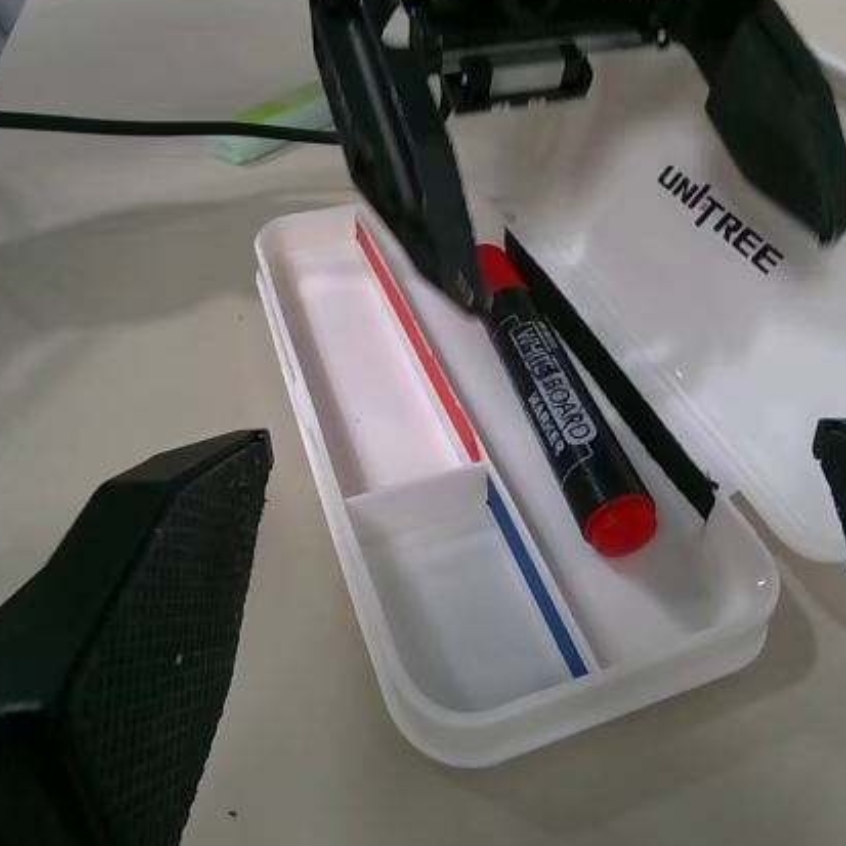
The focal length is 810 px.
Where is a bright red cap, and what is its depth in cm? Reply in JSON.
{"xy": [623, 527], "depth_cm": 16.3}
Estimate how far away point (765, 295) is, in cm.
16.8
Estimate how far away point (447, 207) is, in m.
0.149
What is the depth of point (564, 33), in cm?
18.9
